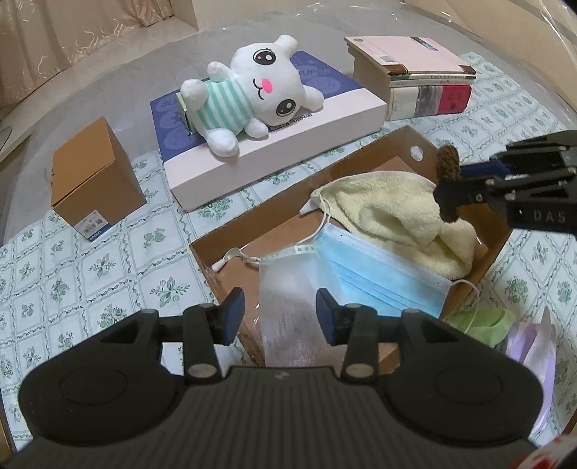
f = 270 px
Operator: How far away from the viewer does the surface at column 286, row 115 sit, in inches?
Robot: approx. 13.2 in
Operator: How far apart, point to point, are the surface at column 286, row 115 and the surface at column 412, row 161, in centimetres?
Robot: approx. 20.0 cm
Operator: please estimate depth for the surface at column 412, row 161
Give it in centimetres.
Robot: approx. 36.6 cm
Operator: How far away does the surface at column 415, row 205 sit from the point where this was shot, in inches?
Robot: approx. 10.6 in
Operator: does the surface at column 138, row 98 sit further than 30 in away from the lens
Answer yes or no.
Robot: no
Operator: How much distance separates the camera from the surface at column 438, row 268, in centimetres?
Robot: approx. 27.7 cm
